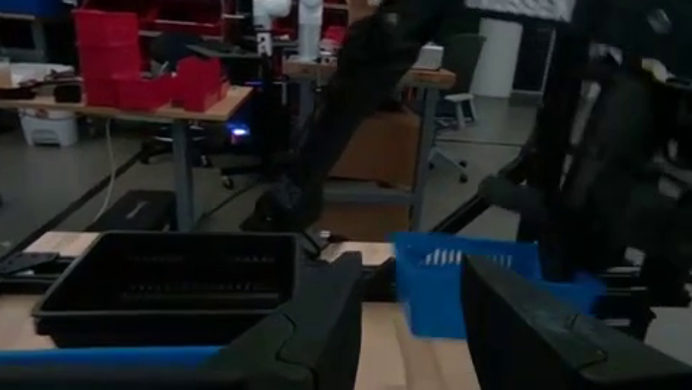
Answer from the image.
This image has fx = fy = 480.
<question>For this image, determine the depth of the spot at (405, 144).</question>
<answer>Roughly 241.0 cm.</answer>
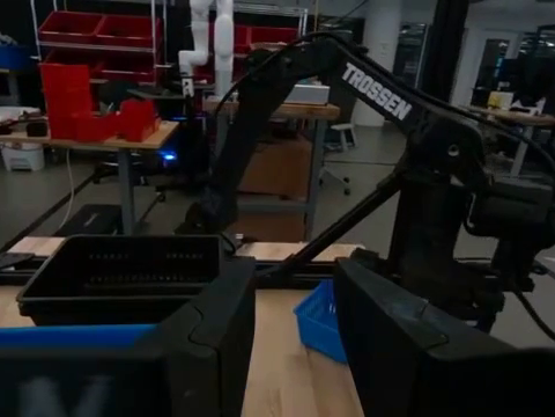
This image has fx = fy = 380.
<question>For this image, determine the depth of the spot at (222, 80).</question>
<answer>Roughly 214.2 cm.</answer>
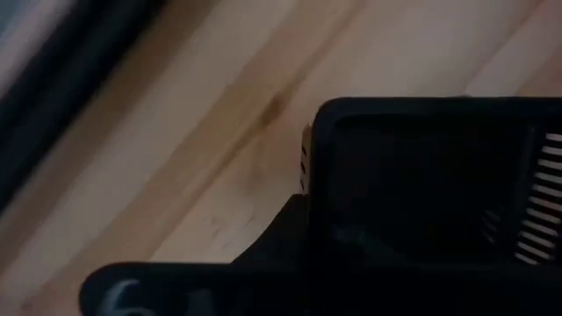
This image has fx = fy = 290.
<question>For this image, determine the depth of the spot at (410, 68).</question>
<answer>Roughly 12.9 cm.</answer>
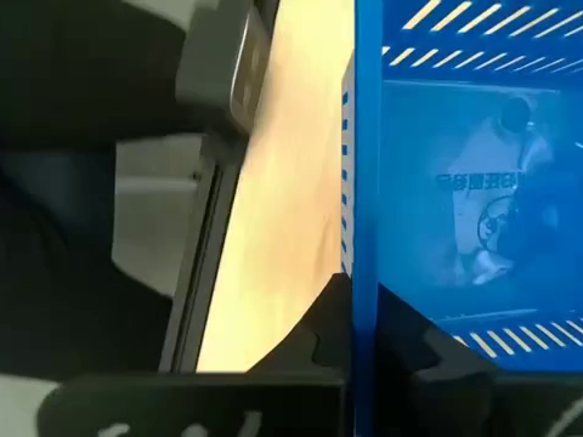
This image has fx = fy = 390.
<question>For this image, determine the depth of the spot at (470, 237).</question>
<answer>Roughly 19.9 cm.</answer>
